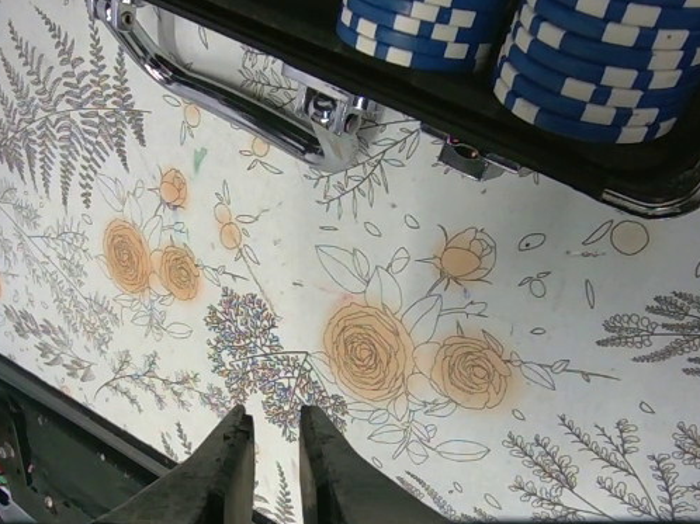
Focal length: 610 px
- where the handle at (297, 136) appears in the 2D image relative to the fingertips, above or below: above
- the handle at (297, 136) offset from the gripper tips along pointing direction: 10.9 centimeters
